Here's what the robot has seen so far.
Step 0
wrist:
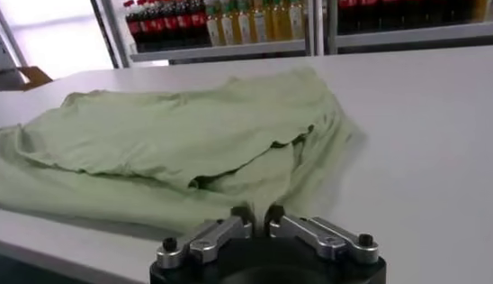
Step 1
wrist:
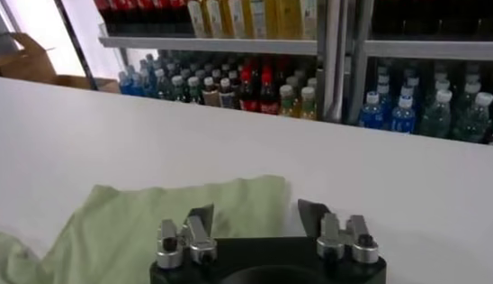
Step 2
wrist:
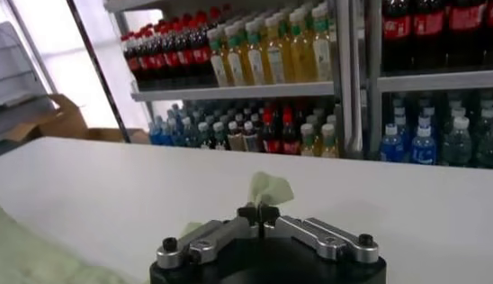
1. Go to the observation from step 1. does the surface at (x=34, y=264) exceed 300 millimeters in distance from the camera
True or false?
False.
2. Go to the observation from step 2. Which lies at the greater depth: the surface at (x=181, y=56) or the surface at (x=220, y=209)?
The surface at (x=181, y=56).
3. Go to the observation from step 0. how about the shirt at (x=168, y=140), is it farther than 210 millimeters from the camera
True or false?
True.
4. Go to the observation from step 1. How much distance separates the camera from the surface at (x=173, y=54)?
1295 millimeters.
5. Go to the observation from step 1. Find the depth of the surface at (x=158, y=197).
251 millimeters.
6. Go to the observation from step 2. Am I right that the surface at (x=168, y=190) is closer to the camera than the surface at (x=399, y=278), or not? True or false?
False.
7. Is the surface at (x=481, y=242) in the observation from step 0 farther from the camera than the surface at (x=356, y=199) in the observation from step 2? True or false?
False.
